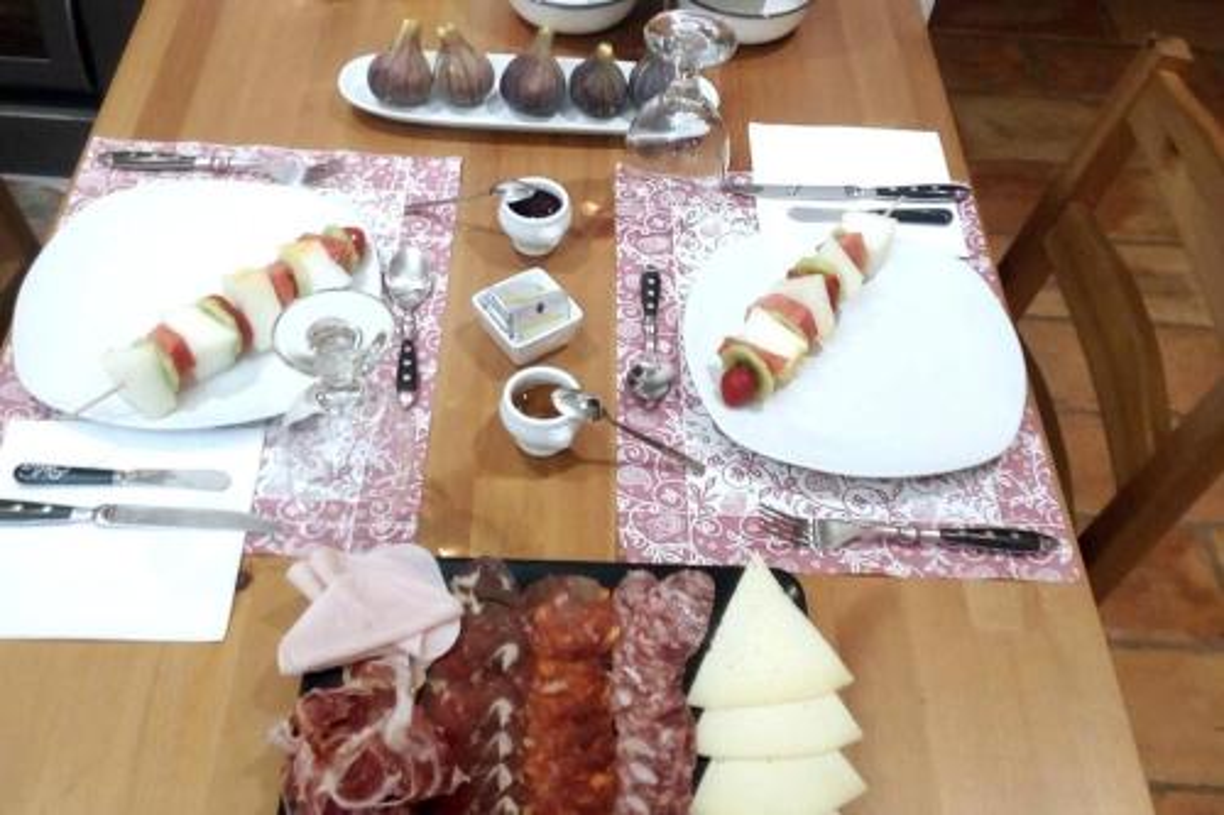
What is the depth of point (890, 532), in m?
0.822
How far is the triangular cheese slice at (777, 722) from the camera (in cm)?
70.1
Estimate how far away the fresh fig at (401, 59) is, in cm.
110.3
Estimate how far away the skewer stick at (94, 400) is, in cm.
83.1
